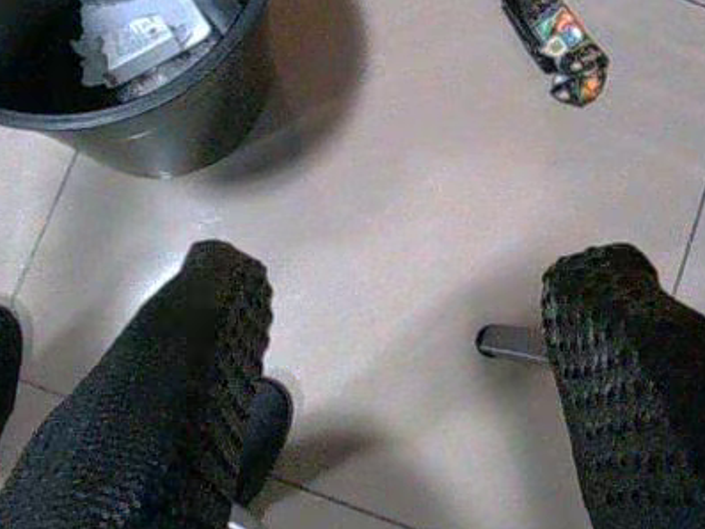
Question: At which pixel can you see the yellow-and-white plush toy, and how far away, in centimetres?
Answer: I don't see any yellow-and-white plush toy in this image.

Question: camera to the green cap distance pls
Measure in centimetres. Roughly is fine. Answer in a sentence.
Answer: No green cap in view, so I can't say.

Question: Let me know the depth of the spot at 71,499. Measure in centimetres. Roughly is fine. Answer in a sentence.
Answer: I'd say 6cm.

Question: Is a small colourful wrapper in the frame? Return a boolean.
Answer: True

